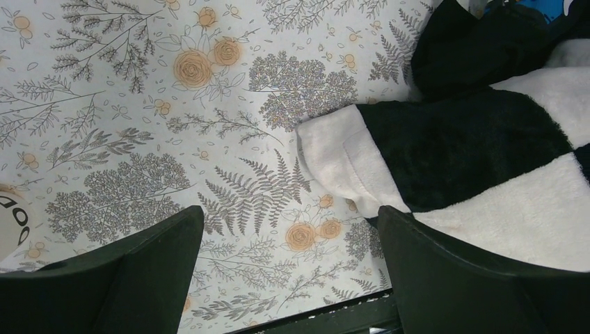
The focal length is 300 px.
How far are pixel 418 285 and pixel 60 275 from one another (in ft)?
0.330

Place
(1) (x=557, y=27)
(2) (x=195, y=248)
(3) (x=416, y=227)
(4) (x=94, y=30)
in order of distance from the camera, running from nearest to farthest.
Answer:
(3) (x=416, y=227), (2) (x=195, y=248), (4) (x=94, y=30), (1) (x=557, y=27)

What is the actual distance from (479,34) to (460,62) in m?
0.041

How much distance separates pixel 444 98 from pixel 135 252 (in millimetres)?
344

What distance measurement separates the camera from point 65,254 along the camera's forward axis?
33.4 centimetres

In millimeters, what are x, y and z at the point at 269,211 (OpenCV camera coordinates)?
(-33, 51, 374)

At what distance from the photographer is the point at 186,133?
33.4cm

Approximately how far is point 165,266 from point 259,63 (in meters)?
0.276

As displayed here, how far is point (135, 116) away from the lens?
32.0cm

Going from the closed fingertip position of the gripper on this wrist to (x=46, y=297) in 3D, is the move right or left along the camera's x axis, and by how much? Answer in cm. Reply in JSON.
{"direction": "left", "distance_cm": 4.4}

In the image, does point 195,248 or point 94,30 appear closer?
point 195,248

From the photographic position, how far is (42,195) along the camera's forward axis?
317 millimetres

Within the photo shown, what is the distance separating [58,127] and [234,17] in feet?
0.709

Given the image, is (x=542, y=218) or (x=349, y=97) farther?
(x=349, y=97)

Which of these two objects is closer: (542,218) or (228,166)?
(542,218)

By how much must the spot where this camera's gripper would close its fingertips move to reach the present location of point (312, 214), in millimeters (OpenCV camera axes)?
(23, 39, 238)

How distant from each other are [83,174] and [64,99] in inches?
3.11

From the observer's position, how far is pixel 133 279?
0.275ft

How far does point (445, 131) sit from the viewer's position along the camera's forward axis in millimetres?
289

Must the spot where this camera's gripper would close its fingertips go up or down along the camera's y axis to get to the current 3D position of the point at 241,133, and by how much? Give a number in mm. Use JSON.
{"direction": "up", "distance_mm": 62}

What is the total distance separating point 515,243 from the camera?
0.267m

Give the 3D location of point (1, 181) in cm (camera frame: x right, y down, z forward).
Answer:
(-30.5, 1.1, 30.6)

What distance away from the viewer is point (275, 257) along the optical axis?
0.390m

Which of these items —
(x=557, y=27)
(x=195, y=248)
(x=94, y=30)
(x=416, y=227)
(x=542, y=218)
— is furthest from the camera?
(x=557, y=27)

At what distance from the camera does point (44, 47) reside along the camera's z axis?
29.0cm

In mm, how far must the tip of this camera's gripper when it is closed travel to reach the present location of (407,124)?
206

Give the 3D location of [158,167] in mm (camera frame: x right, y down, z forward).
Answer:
(-155, -3, 336)
